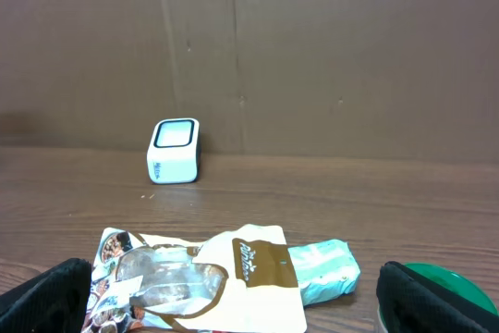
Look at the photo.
Question: Would moving the gripper 3.2 in in its pointing direction leave it still before the teal wrapper @ (323,260)? Answer yes or no.
Answer: Yes

Question: How far do I shift left or right to line up with the teal wrapper @ (323,260)?
Answer: Right: 3.6 in

